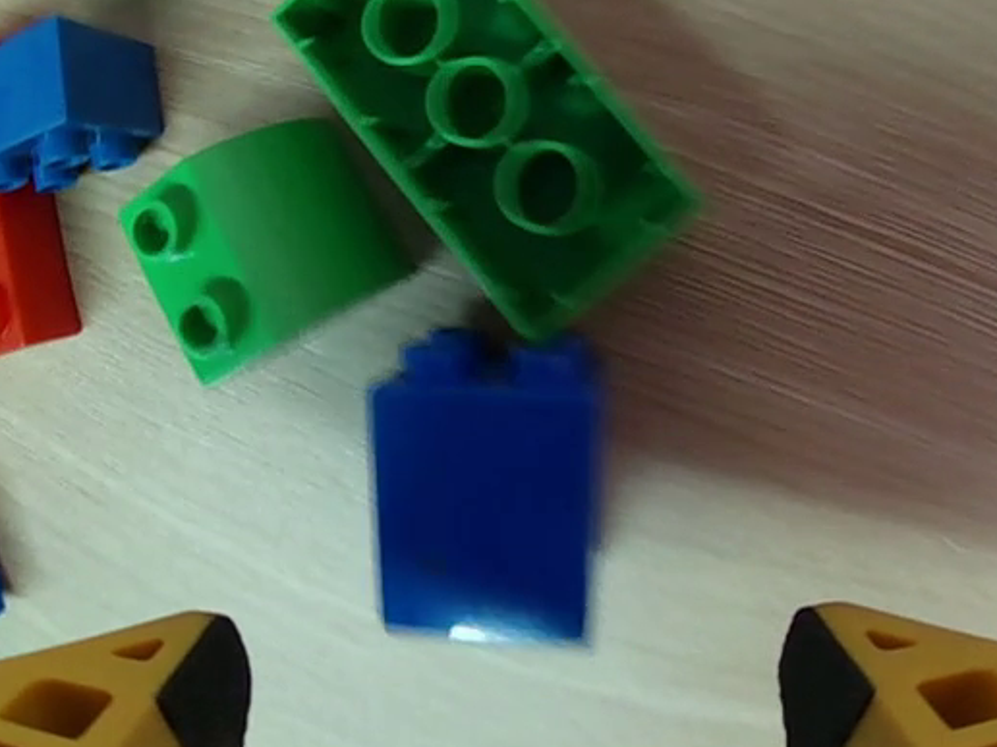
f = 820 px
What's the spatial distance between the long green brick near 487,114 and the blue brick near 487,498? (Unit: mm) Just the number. 54
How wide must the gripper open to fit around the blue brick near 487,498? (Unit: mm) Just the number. 31
